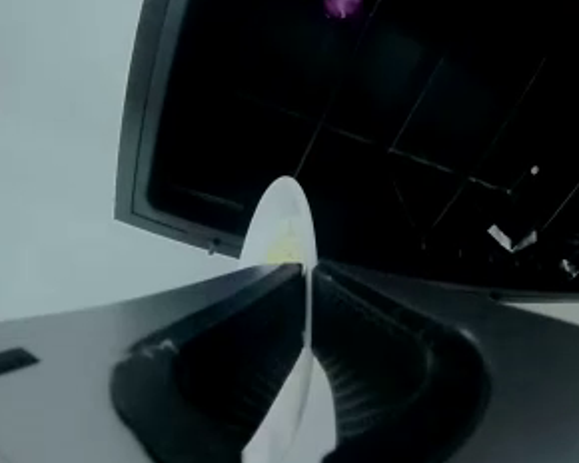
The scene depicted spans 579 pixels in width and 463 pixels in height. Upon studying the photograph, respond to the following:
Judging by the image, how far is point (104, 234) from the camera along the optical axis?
73.2 cm

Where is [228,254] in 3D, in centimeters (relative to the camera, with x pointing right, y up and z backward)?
(-6.3, -2.5, -32.5)

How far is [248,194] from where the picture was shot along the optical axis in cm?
34.5

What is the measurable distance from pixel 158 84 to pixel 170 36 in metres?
0.04

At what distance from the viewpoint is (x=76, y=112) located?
0.54m

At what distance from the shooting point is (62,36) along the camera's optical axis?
431 millimetres

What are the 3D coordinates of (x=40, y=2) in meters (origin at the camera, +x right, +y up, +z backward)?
(-0.506, 0.387, -0.380)

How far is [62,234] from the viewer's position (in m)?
0.73

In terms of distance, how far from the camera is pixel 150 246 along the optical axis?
2.464ft

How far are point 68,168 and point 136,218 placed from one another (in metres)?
0.50

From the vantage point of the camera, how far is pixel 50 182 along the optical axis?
2.115 feet

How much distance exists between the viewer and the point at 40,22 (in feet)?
1.34

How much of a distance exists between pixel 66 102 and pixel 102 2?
235 mm

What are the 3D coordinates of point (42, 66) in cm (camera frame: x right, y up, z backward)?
(-53.0, 29.2, -47.1)

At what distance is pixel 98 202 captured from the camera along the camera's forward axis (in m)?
0.68
